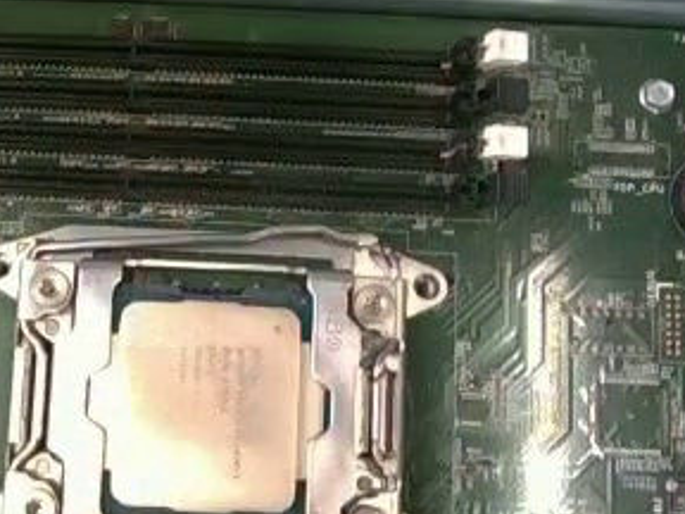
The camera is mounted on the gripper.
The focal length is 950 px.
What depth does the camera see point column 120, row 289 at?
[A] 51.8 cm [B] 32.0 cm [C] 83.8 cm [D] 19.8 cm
D
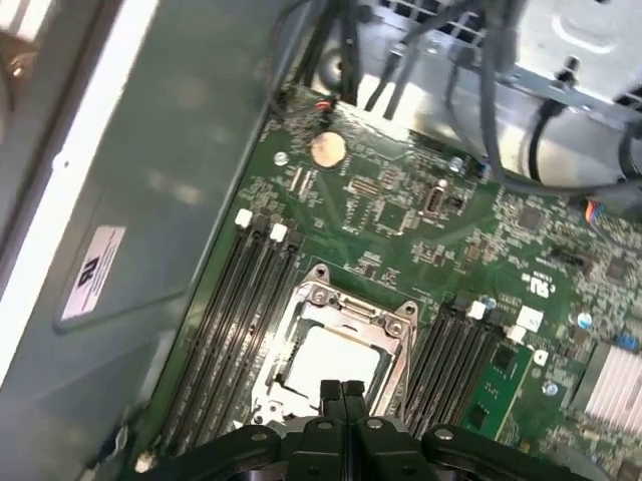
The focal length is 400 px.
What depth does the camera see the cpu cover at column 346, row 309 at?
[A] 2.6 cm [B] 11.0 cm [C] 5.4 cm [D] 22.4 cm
D
